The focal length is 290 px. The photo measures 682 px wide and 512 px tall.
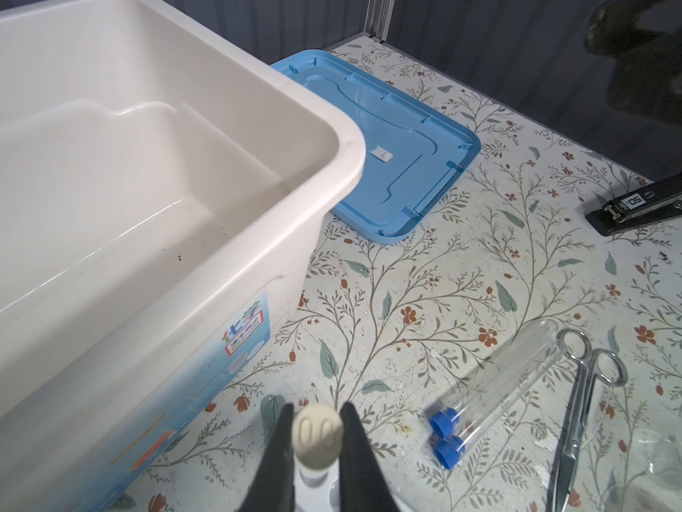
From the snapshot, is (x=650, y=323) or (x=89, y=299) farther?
(x=650, y=323)

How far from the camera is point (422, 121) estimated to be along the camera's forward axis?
443 millimetres

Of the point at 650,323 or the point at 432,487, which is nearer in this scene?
the point at 432,487

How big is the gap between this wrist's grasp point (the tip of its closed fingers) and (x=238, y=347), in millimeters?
99

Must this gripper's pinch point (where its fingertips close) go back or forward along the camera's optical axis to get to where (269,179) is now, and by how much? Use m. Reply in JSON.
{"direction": "forward", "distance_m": 0.104}

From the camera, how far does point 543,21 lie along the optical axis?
1.584 feet

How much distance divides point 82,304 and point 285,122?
24.2cm

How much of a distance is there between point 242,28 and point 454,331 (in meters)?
0.493

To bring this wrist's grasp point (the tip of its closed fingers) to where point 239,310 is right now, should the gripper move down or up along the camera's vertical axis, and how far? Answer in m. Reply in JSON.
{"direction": "up", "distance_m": 0.024}

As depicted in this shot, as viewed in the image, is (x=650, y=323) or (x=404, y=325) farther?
(x=650, y=323)

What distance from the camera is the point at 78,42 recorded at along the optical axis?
0.183m

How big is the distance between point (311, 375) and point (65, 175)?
25.4 centimetres

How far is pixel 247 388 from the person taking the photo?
0.230 m

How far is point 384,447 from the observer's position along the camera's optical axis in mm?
226

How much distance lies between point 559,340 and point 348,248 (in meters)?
0.216

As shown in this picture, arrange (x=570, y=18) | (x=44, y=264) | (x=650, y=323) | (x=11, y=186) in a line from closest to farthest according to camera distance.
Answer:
(x=11, y=186), (x=44, y=264), (x=650, y=323), (x=570, y=18)

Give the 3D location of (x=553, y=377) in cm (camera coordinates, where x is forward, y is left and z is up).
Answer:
(27.6, -18.9, -10.2)

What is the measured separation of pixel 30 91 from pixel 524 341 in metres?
0.432

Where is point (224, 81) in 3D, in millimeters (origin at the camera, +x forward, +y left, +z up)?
(175, 74, 103)

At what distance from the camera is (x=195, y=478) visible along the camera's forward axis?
0.196m

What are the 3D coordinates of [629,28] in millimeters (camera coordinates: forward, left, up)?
(131, -120, 89)

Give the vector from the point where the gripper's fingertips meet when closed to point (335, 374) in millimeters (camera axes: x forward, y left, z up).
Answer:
(154, -3, -45)

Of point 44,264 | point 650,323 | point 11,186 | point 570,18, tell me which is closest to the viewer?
point 11,186

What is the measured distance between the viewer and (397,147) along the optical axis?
406 mm

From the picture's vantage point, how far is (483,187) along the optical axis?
39.4cm

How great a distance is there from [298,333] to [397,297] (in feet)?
0.342

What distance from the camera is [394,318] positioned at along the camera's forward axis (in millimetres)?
282
